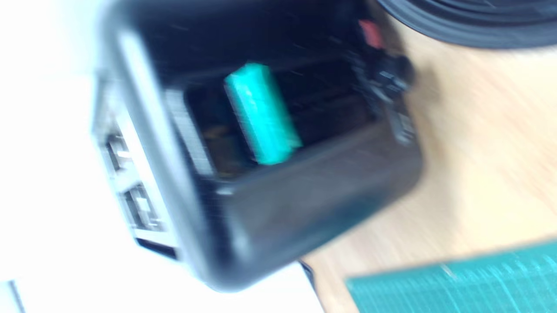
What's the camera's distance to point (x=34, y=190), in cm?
Approximately 47.4 centimetres.
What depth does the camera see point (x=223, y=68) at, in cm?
Approximately 20.1 centimetres.
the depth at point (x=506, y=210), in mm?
Approximately 274 millimetres.
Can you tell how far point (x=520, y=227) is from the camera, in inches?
Approximately 10.6 inches.
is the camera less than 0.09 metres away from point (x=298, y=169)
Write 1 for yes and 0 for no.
0
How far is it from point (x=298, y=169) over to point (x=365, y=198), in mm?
Approximately 67 millimetres.
